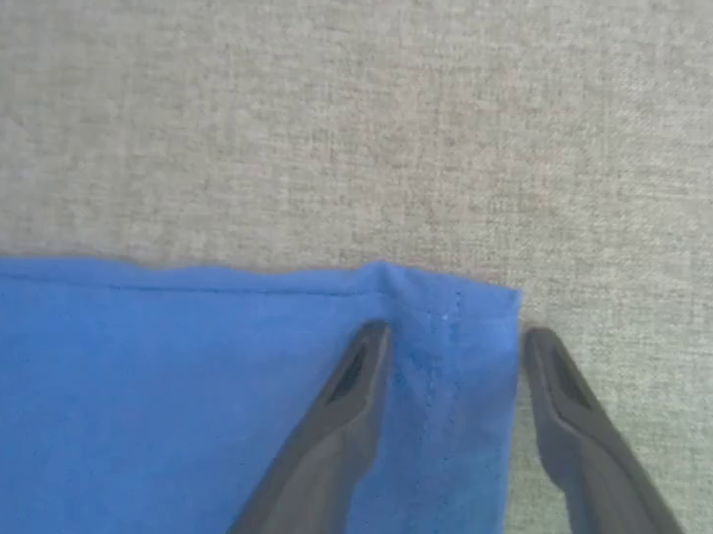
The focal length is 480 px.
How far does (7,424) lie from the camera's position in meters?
0.110

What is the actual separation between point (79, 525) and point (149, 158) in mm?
79

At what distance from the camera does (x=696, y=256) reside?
8.7 centimetres

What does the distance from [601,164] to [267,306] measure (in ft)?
0.247

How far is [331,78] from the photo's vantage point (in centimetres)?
10.2

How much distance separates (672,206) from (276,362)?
8.8 cm

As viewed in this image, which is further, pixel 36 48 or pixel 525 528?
pixel 36 48

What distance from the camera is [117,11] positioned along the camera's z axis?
0.109 meters

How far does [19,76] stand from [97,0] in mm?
23

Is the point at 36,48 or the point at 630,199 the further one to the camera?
the point at 36,48

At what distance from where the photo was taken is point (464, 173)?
9.6cm

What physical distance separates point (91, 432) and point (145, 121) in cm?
6.6

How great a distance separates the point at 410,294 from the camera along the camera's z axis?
10.0 centimetres

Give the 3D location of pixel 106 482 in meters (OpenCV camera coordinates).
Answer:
(-0.052, 0.046, 0.107)

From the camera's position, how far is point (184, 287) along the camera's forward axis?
0.107 m

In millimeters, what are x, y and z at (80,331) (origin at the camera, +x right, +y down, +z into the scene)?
(-58, 14, 110)

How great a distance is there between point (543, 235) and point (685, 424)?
0.048 metres

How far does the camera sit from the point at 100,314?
0.110 m

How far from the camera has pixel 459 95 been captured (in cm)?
9.8

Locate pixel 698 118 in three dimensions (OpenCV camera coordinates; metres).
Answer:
(0.070, -0.031, 0.090)

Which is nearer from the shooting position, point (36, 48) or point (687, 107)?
point (687, 107)
